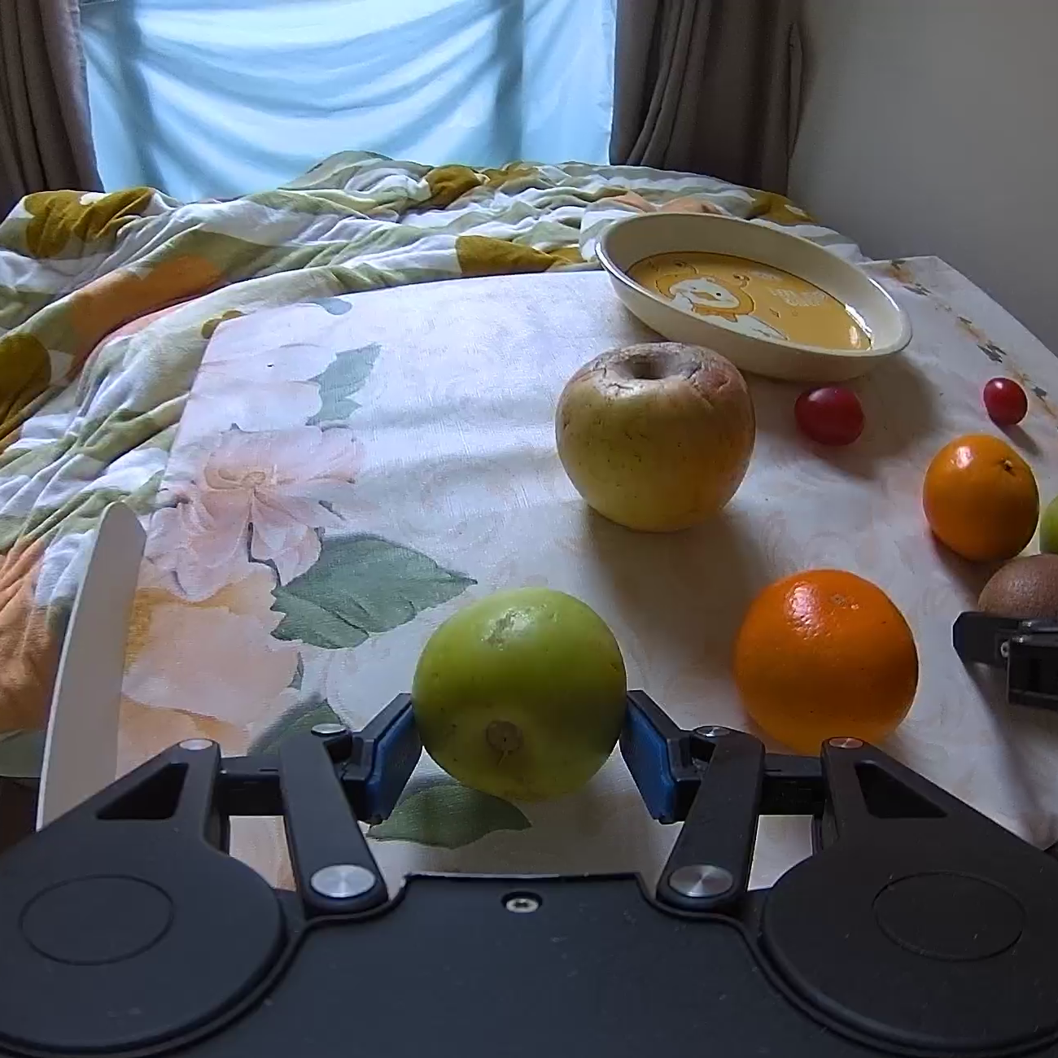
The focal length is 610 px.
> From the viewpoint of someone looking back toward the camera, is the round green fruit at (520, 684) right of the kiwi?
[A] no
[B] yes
[B]
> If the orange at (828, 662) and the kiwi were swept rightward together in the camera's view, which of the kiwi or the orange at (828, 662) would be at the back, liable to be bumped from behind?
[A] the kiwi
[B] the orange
[B]
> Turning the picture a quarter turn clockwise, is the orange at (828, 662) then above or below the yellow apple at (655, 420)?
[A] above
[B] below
[B]
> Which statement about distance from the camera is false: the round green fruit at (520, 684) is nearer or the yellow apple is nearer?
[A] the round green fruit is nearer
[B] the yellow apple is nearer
[B]
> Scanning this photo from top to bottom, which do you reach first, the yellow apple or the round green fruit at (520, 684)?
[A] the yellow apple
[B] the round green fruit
[A]
